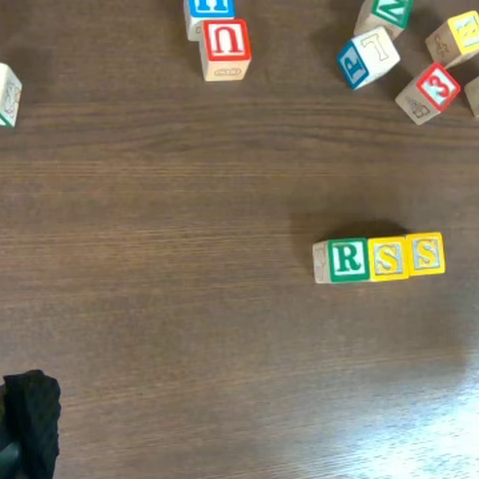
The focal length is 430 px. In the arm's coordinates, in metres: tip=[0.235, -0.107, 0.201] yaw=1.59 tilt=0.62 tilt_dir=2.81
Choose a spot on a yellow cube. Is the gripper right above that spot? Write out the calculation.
Yellow cube: pixel (425, 244)
Going straight down, the gripper lands at: (196, 323)
Offset right in the picture ≈ 0.162 m
Offset up in the picture ≈ 0.058 m
Picture right, in the arm's axes = (cos(yaw), sin(yaw)) = (cos(1.59), sin(1.59)) = (-0.019, 1.000)
Picture up, in the arm's axes = (-sin(yaw), cos(yaw)) = (-1.000, -0.019)
Move = offset right × picture right + offset up × picture up = 0.162 × (-0.019, 1.000) + 0.058 × (-1.000, -0.019) = (-0.061, 0.161) m
Goal = tip + move = (0.235, -0.107) + (-0.061, 0.161) = (0.174, 0.054) m
Distance to move = √((-0.061)² + 0.161²) = 0.172 m
Lined up (within 0.02 m)? 0.172 ≥ 0.02, so no
